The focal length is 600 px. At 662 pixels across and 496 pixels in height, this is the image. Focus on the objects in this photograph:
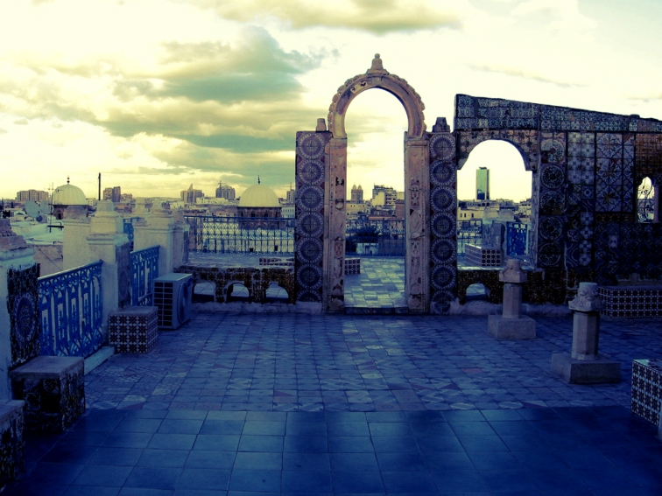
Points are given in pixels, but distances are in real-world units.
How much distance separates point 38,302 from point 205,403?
1.80m

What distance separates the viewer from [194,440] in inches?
191

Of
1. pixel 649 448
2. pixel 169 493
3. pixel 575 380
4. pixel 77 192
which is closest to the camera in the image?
pixel 169 493

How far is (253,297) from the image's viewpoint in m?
10.4

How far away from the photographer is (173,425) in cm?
514

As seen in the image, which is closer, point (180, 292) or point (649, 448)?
point (649, 448)

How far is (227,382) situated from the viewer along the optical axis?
639 centimetres

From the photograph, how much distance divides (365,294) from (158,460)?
7326 millimetres

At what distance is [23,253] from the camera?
16.2ft

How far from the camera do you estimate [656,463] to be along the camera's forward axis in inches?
179

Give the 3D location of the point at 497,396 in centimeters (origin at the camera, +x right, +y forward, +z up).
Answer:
(168, 602, -150)

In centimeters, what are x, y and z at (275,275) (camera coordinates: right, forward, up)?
(-97, 1047, -49)

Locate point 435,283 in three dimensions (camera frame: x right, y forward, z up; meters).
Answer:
(1.82, 10.41, -0.63)

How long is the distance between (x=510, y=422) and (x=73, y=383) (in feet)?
12.6

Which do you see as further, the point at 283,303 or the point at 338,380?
the point at 283,303

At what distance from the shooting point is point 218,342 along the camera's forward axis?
8.22m

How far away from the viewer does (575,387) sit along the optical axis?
6387mm

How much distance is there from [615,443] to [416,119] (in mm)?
6669

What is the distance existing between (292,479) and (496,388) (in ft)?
9.46

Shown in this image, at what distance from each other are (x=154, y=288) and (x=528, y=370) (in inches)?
214

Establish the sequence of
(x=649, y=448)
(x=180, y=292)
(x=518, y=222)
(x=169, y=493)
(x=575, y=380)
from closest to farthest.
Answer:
(x=169, y=493) < (x=649, y=448) < (x=575, y=380) < (x=180, y=292) < (x=518, y=222)

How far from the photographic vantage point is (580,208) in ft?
33.9

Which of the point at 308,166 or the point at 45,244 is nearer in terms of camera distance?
the point at 308,166
